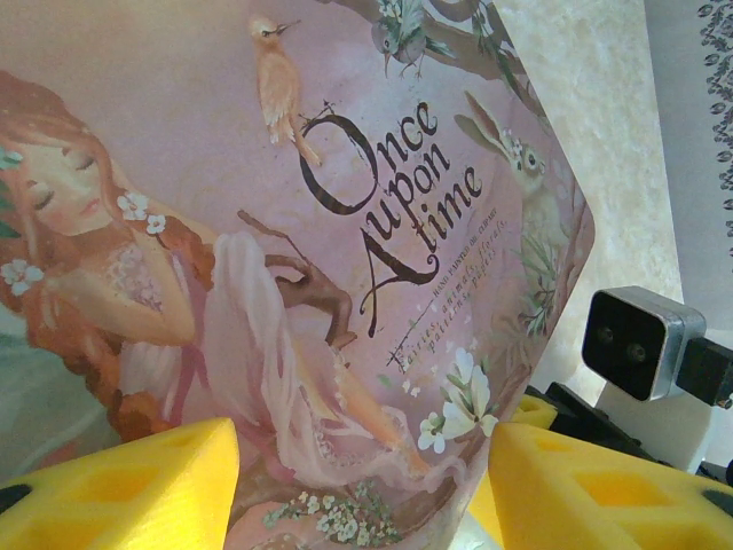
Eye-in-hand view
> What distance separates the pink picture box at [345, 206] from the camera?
approximately 121 mm
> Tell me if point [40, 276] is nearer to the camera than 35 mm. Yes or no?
no
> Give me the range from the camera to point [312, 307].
approximately 112 mm
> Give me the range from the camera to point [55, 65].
approximately 81 mm
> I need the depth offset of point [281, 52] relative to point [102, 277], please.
approximately 28 mm
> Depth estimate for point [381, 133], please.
approximately 131 mm
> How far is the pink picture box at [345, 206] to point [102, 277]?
approximately 61 mm
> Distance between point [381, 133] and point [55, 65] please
approximately 80 mm
